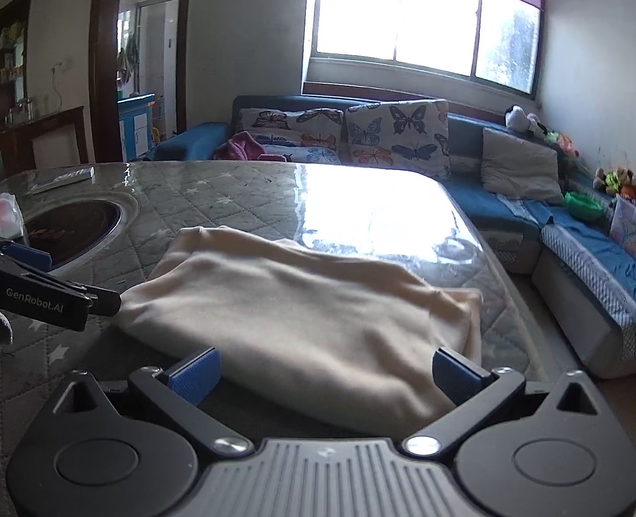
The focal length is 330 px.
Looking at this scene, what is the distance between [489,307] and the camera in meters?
0.285

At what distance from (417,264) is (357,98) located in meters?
1.919

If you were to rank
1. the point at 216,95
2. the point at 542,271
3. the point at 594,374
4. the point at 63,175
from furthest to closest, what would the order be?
the point at 216,95 → the point at 542,271 → the point at 594,374 → the point at 63,175

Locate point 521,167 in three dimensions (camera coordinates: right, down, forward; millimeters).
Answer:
(1290, -595, 1746)

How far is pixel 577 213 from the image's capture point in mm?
1446

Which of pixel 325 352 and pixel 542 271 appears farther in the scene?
pixel 542 271

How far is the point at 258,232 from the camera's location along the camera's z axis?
0.383m

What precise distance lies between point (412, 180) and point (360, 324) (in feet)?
1.475

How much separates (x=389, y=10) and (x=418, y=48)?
16.78 inches

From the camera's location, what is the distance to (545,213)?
1.453 m

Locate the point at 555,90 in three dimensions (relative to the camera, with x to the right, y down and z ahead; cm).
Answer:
(203.3, -148.6, 200.2)

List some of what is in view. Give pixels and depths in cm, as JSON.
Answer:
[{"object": "cream garment", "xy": [309, 314], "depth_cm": 23.2}]

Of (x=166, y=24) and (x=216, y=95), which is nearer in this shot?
(x=216, y=95)

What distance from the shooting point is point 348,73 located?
236.0cm

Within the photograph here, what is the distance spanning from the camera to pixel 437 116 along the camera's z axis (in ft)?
5.681

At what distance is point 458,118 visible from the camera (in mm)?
1811

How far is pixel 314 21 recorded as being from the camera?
2.224 metres

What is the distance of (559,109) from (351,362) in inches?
118.56
